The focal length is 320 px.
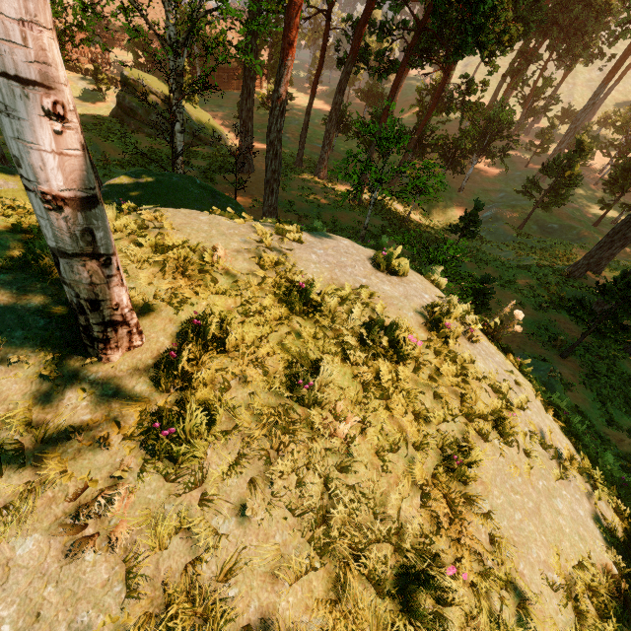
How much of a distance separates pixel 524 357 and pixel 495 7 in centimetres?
2098

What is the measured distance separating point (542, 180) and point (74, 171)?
53434 mm

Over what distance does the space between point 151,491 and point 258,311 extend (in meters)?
2.16

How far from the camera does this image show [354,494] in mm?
2793

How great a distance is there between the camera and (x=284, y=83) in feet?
51.8

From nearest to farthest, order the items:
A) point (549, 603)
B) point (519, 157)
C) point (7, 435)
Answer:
1. point (7, 435)
2. point (549, 603)
3. point (519, 157)

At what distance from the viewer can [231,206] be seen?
8938mm

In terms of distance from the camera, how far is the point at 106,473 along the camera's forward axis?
2.47 meters

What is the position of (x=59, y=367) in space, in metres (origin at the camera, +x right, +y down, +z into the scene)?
(-2.39, 0.48, 2.95)

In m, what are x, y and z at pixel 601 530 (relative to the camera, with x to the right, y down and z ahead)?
(3.56, 2.68, 3.92)

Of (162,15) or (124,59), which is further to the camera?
(162,15)

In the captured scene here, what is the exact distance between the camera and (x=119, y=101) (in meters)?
28.7

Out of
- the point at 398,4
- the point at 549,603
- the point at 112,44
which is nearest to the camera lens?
the point at 549,603

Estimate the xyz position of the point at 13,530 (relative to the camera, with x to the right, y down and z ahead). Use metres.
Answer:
(-2.04, 1.46, 2.13)

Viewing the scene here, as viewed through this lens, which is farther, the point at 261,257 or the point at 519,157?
the point at 519,157

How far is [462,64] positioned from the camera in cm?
7925

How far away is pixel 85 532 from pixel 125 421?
2.66 feet

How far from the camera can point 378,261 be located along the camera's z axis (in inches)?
217

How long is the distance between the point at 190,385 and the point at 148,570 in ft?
4.38

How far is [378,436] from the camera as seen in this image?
3.26m

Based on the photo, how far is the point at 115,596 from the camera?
204cm

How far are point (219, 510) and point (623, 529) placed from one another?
18.7 feet

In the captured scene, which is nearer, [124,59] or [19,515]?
[19,515]
